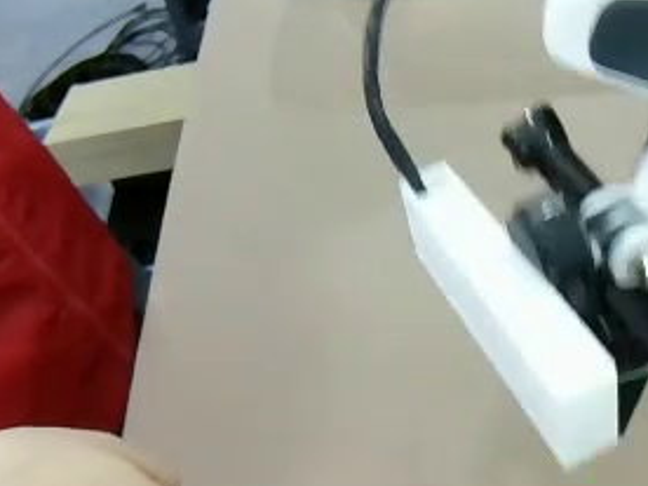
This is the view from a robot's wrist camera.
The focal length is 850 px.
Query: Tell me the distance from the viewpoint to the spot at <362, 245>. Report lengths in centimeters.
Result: 57.4 cm
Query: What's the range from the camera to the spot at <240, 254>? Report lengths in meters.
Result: 0.593 m
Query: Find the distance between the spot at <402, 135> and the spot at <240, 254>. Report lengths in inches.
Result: 5.8 in
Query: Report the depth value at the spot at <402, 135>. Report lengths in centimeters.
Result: 62.0 cm
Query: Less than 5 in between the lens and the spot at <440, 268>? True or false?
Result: false
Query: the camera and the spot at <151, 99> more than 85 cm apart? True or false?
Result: true
